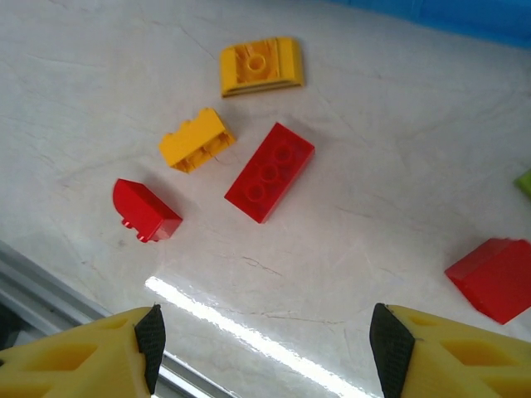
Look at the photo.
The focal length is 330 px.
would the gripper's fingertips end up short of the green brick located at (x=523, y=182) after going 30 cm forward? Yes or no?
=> No
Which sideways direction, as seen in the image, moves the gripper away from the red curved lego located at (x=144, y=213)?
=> Right
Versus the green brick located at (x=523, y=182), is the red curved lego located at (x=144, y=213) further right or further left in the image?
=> Left
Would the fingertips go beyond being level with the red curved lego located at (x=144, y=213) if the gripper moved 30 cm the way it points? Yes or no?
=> Yes
